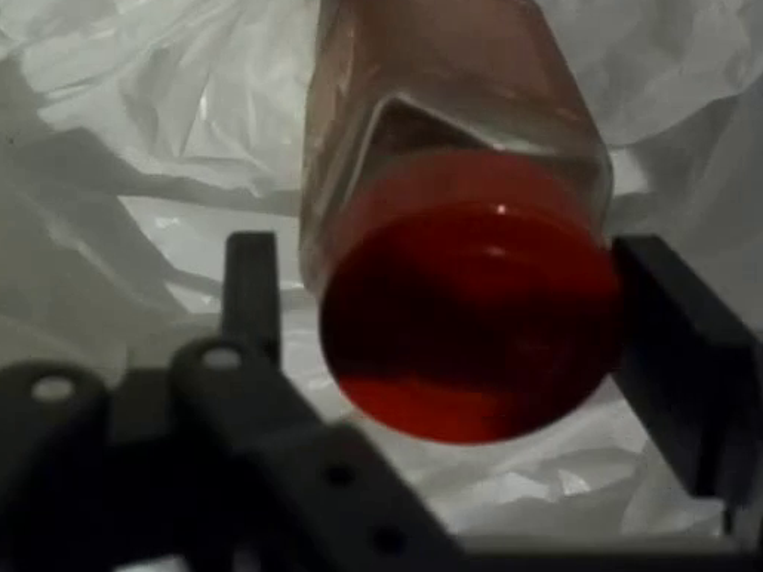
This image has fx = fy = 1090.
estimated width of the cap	1.6 in
